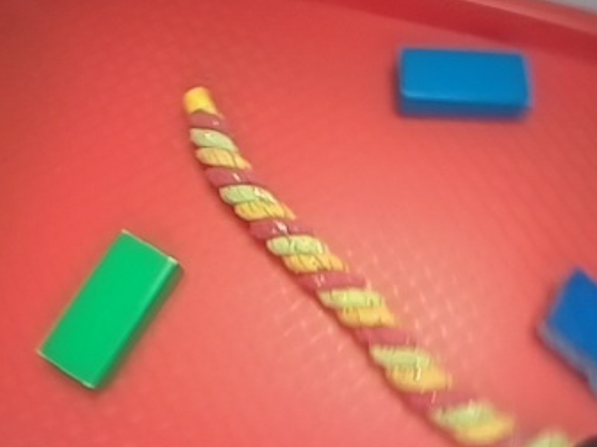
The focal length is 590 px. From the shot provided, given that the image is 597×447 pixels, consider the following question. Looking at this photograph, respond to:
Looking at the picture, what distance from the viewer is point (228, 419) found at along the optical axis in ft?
0.813

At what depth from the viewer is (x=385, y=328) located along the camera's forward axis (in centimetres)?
25.8

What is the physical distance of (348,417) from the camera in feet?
0.813

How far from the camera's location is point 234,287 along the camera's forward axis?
0.268 metres

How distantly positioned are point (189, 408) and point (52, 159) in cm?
13.7

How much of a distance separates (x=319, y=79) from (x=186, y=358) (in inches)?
6.00

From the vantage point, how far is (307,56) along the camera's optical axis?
0.309 m

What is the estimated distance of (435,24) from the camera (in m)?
0.315

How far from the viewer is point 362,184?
28.5 cm

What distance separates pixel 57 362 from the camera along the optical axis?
0.249 m

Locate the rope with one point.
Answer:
(332, 276)

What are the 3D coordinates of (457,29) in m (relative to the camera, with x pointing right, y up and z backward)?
(0.083, 0.103, -0.314)

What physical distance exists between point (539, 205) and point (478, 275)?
0.158 ft

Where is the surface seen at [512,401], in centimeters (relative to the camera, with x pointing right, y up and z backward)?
(9.4, -7.8, -24.7)

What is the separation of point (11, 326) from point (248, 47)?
176 millimetres
